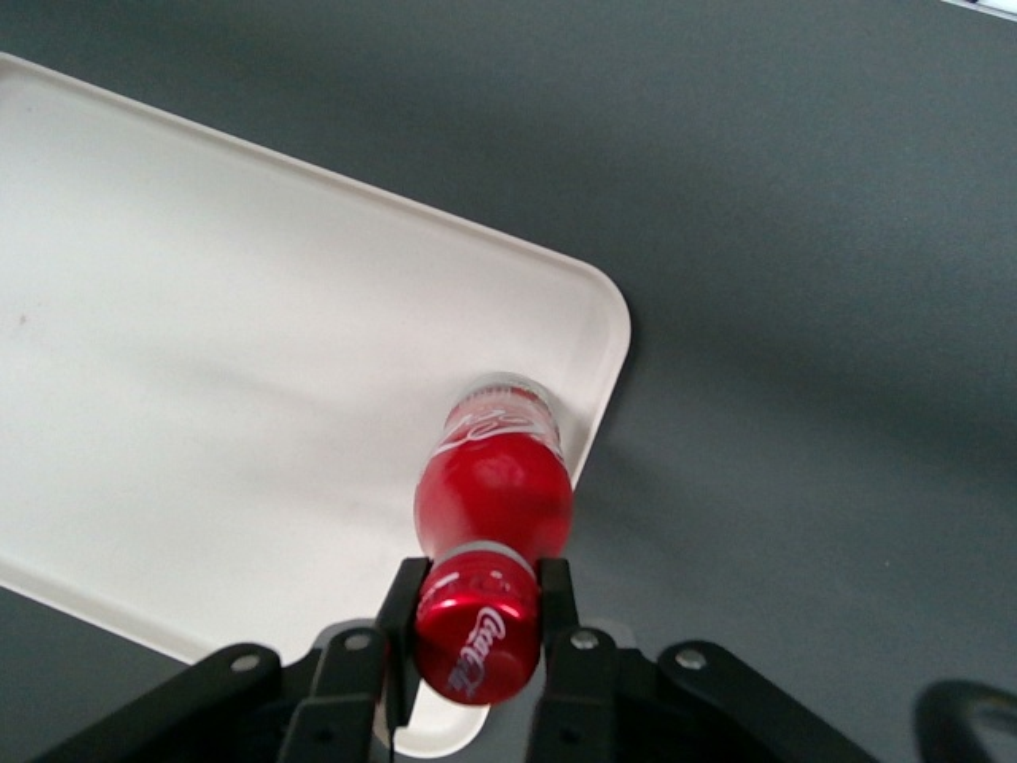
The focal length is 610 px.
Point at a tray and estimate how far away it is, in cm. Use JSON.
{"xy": [245, 333], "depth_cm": 31.7}
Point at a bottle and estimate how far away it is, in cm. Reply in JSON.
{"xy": [493, 504], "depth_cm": 16.4}
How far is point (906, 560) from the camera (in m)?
0.302
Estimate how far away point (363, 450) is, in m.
0.315
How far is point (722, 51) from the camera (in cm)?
29.7
